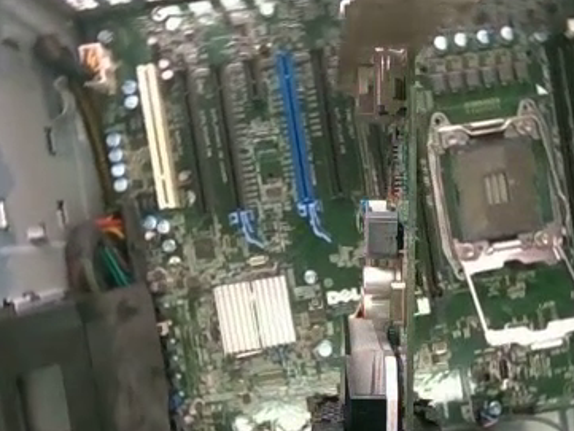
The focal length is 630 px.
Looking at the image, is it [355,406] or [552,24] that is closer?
[355,406]

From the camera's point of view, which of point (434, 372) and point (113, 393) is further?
point (434, 372)

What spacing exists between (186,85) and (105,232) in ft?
0.334

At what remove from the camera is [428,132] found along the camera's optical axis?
0.379 metres

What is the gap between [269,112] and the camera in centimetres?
38.7

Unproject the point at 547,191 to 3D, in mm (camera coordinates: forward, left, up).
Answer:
(373, -161, 15)

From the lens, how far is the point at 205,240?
38.8 centimetres

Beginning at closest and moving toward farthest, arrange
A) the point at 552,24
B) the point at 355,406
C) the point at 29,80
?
the point at 355,406 → the point at 29,80 → the point at 552,24

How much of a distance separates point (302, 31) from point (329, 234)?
0.126 meters

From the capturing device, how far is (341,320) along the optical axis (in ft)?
1.256

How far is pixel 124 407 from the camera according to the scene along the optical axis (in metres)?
0.305

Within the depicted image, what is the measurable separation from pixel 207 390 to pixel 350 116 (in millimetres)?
190

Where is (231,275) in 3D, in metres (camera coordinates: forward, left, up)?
(0.388, 0.033, -0.037)

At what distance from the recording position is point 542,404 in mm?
375

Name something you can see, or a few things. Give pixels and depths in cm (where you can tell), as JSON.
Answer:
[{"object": "motherboard", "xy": [269, 207], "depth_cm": 38.6}, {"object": "open processor socket", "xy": [500, 198], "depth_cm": 37.4}, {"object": "gpu", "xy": [376, 315]}]

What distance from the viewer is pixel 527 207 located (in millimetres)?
373

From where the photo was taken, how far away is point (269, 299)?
0.378 m

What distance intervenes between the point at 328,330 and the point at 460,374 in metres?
0.086
